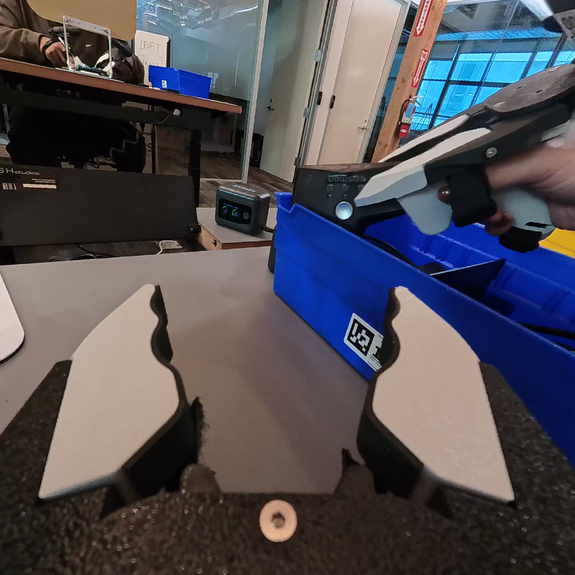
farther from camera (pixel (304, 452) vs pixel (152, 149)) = Pixel (152, 149).
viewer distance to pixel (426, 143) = 9.9 inches.
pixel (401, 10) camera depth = 175.7 inches.
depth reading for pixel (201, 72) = 134.3 inches.
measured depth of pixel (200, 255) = 15.2 inches.
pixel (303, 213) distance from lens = 10.4 inches.
